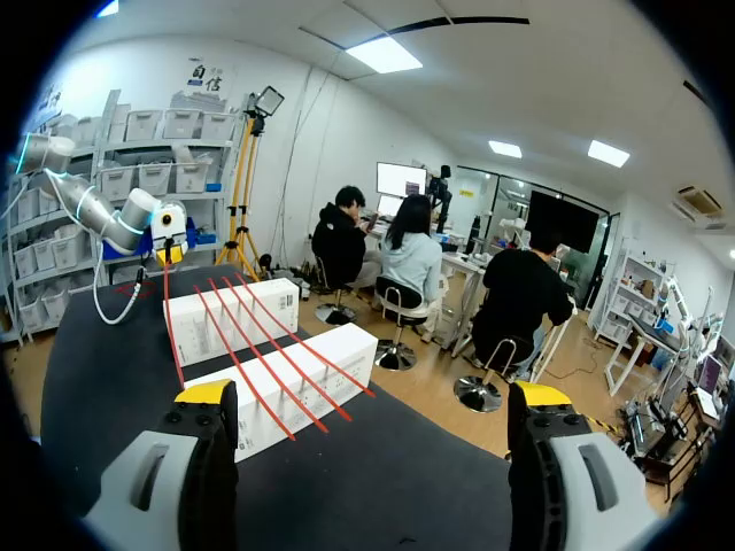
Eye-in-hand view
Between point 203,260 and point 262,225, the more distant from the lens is point 262,225.
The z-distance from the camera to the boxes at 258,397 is 0.21 m.
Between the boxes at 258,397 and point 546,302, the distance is 1.30 m.
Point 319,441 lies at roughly 0.28 m from the camera.
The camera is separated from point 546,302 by 1.03 m.
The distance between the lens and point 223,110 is 1.55 m.
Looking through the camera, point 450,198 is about 3.19 m away.
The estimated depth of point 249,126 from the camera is 1.40 m.
